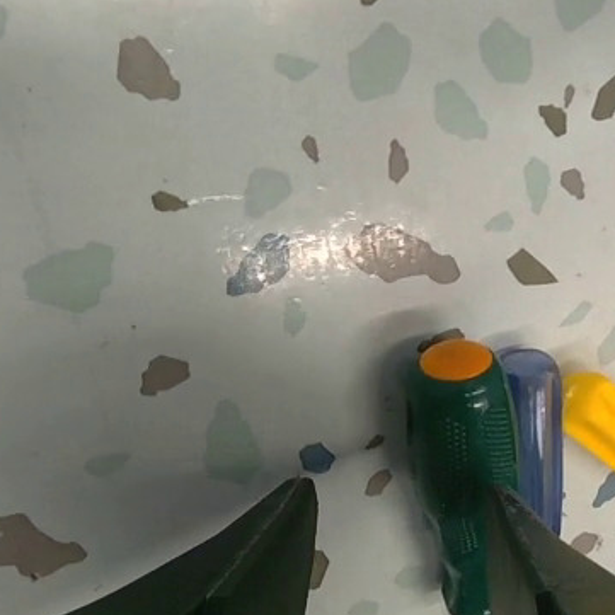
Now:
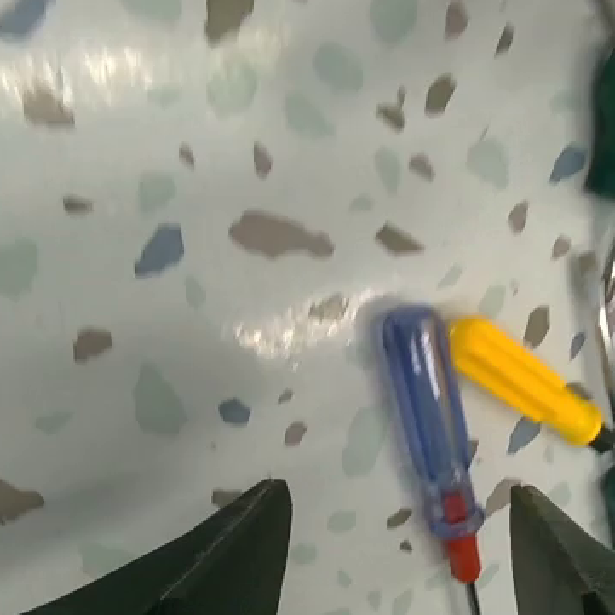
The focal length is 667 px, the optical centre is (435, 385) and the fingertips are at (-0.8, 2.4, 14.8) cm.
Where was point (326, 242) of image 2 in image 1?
[451, 267]
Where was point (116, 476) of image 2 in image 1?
[174, 525]
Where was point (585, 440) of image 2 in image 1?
out of view
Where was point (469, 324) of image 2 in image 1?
[589, 385]
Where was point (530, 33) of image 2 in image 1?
out of view
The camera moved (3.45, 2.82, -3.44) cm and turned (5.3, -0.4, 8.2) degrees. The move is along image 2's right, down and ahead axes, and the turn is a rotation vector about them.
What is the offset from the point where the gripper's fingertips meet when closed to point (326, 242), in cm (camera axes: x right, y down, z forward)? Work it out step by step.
In image 1: (451, 267)
Lens distortion: small
Corrected for the turn = (451, 267) rotated by (-5.3, 0.4, -8.2) degrees = (443, 328)
Parallax in x = 443 - 326 = 117 px
Pixels from centre = 443 - 435 = 8 px
Depth = (focal length × move right - pixels from centre × move ahead) / parallax = (667 × 3.45 - 8 × (-3.44)) / 117 = (2301.15 - (-27.52)) / 117 = 2328.67 / 117 = 19.9 cm
Right of the camera = (x - centre x) × depth / focal length = (326 - 435) × 19.9 / 667 = -3.3 cm
Down from the camera = (y - centre y) × depth / focal length = (242 - 385) × 19.9 / 667 = -4.3 cm
From the fingertips = (right, down, depth) - fingertips = (-3.3, -4.3, 19.9) - (-0.8, 2.4, 14.8) = (-2.5, -6.7, 5.1) cm
Is that point where the fingertips would close? no
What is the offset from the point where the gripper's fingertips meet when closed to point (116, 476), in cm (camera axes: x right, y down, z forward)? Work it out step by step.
In image 1: (174, 525)
Lens distortion: small
Corrected for the turn = (174, 525) rotated by (-5.3, 0.4, -8.2) degrees = (200, 627)
Parallax in y = 627 - 476 = 151 px
Pixels from centre = 627 - 385 = 242 px
Depth = (focal length × move down - pixels from centre × move ahead) / parallax = (667 × 2.82 - 242 × (-3.44)) / 151 = (1880.94 - (-832.48)) / 151 = 2713.42 / 151 = 18.0 cm
Right of the camera = (x - centre x) × depth / focal length = (116 - 435) × 18.0 / 667 = -8.6 cm
Down from the camera = (y - centre y) × depth / focal length = (476 - 385) × 18.0 / 667 = 2.5 cm
From the fingertips = (right, down, depth) - fingertips = (-8.6, 2.5, 18.0) - (-0.8, 2.4, 14.8) = (-7.8, 0.1, 3.2) cm
Is that point where the fingertips would close? no
